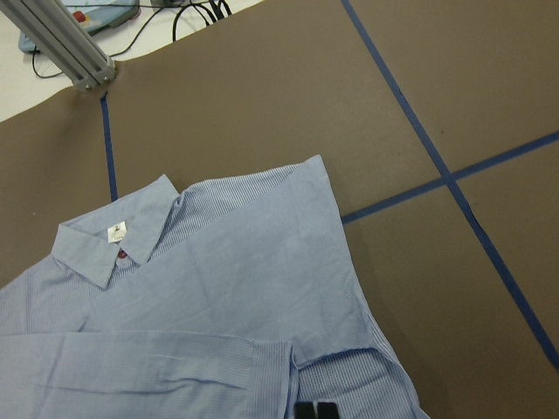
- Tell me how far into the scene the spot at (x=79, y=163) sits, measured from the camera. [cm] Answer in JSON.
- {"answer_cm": 59.7}
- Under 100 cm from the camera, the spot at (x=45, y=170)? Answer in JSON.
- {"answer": true}
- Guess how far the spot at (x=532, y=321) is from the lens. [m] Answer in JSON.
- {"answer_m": 0.363}
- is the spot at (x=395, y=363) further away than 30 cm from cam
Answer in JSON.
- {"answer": true}
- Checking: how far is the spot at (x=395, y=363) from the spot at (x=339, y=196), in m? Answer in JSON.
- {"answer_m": 0.185}
